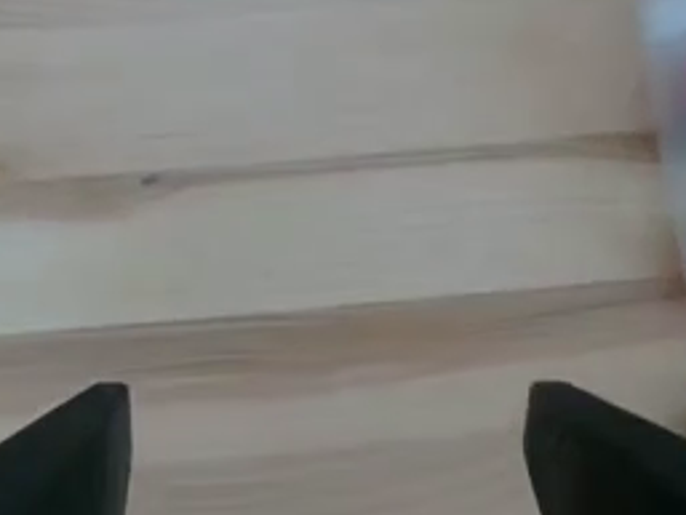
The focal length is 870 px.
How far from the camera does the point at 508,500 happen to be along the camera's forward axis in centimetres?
29.1

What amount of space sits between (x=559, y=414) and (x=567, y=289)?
194mm

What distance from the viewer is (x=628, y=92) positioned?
28.4 cm

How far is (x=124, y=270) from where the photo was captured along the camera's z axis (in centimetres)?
26.7

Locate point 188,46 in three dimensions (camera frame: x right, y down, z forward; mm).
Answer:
(-48, -65, 263)

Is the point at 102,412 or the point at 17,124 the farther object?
the point at 17,124

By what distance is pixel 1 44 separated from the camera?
10.05 inches

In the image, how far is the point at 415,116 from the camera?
0.275 metres

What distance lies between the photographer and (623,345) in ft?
0.957

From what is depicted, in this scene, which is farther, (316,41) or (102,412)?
(316,41)

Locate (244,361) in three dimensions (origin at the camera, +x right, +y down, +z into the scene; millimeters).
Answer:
(-32, 33, 275)

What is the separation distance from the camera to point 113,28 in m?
0.259

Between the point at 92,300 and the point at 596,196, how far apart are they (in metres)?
0.164

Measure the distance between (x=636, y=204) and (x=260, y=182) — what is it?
0.121 m

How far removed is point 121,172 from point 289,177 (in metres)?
0.052

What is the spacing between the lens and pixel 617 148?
0.936ft

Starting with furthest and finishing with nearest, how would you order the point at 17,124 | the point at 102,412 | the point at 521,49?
1. the point at 521,49
2. the point at 17,124
3. the point at 102,412

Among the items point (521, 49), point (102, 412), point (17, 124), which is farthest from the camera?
point (521, 49)

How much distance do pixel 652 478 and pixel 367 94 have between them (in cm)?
20.6

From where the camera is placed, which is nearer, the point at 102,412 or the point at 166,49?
the point at 102,412

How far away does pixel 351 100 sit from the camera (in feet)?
0.892

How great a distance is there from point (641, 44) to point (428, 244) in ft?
0.301

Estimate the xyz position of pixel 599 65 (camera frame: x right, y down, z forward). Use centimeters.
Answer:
(7.9, -6.0, 28.2)
